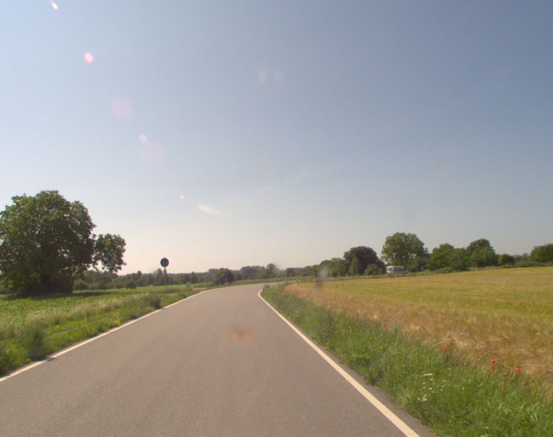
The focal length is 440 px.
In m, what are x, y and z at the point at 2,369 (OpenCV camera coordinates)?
(-4.66, 2.50, 6.78)

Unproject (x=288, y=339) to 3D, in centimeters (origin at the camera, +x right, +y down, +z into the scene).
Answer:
(24, 296, 1071)

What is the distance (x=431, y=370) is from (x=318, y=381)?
1.52m

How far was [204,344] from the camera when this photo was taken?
973cm

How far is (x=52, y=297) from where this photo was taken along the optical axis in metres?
49.8

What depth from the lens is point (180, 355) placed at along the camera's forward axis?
834cm

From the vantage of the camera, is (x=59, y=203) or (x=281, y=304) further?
(x=59, y=203)

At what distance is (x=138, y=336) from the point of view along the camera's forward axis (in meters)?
11.0

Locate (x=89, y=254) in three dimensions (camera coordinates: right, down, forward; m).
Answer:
(-26.10, 4.91, 58.69)

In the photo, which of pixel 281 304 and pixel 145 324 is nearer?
pixel 145 324

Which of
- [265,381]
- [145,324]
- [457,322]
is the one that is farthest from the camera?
[145,324]

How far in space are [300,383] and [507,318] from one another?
790 centimetres

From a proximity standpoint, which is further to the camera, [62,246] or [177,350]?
[62,246]

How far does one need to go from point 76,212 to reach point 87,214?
155cm

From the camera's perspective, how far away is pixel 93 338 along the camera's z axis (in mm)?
10710

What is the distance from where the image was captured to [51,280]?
57.4 m

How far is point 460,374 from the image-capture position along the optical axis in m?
4.75

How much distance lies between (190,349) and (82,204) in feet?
200

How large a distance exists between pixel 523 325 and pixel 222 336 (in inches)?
270

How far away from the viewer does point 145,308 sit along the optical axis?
1869 centimetres

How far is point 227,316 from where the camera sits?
16.7m

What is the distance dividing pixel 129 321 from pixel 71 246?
48804 mm

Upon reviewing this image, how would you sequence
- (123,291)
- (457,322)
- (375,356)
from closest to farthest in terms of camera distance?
(375,356) → (457,322) → (123,291)
